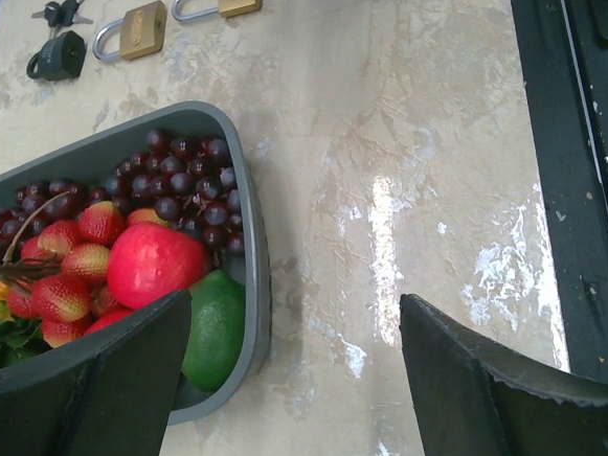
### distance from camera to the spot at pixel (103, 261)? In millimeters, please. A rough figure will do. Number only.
332

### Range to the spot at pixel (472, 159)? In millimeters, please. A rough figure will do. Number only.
311

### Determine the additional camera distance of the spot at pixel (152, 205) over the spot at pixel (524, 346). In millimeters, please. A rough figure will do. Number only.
112

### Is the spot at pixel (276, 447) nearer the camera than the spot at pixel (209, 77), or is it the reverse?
spot at pixel (276, 447)

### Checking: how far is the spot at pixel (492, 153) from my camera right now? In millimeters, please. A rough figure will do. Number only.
307

